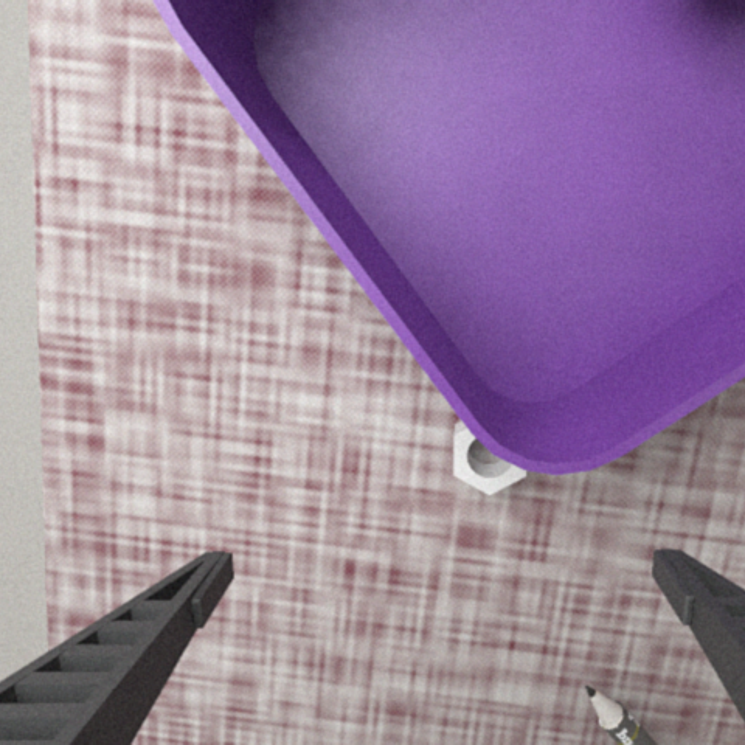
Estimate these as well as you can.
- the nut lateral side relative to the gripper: Right
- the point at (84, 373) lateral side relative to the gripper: Left
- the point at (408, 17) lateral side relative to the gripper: Left
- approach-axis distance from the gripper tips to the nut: 82 millimetres
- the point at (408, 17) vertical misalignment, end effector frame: 141 millimetres up
